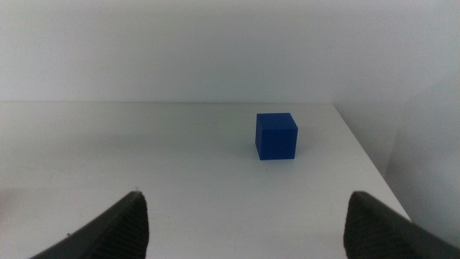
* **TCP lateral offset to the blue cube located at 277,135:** Right: 5.7 centimetres
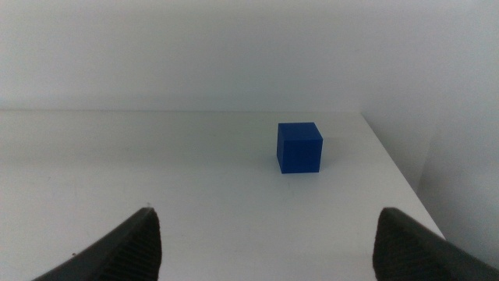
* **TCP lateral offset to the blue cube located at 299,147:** Right: 5.5 centimetres
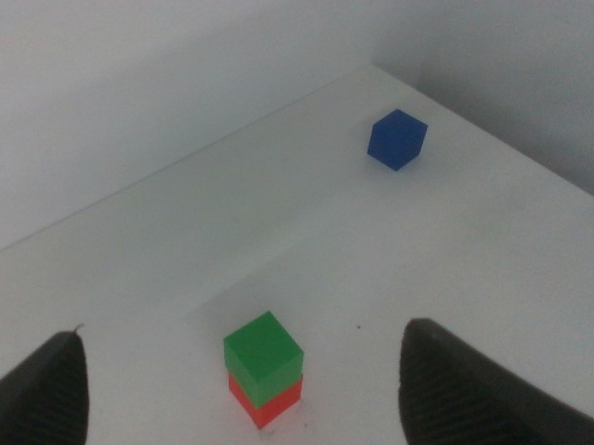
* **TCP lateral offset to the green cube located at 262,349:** Right: 2.9 centimetres
